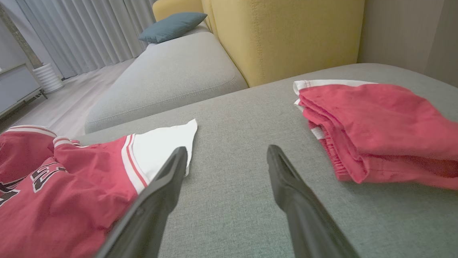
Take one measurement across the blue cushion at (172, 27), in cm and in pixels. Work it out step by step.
Physical span: about 51.9 cm
Edges: (145, 41), (201, 13)
Span in the image = sqrt((201 - 145)^2 + (41 - 13)^2) = 63 px
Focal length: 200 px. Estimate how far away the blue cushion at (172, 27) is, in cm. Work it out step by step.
Distance from the camera = focal length * physical span / span in the image = 200 * 51.9 / 63 = 164.8 cm
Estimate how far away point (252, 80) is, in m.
0.621
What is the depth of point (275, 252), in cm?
16.4
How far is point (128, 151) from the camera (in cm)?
31.6
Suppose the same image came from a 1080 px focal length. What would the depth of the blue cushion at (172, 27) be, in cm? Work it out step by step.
Distance from the camera = focal length * physical span / span in the image = 1080 * 51.9 / 63 = 889.7 cm
